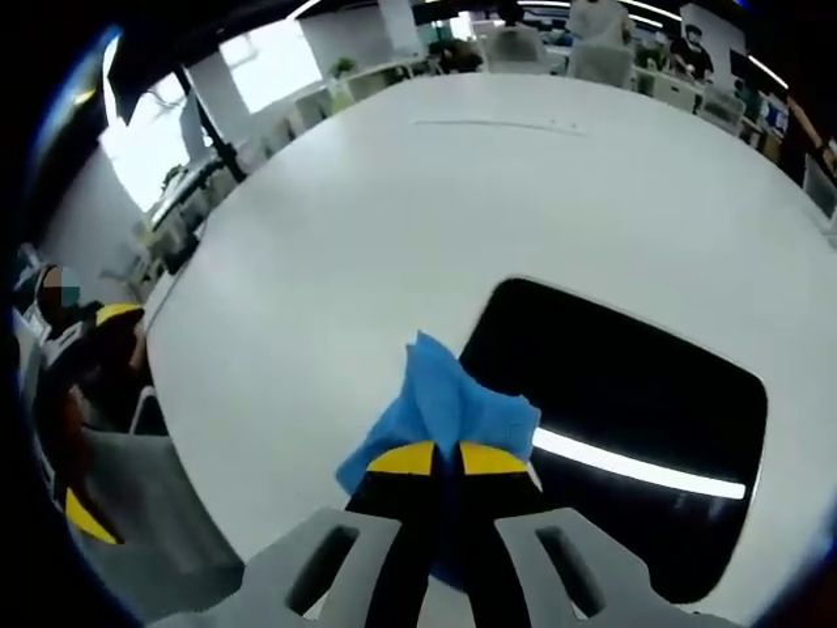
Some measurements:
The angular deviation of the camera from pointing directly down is 36°.
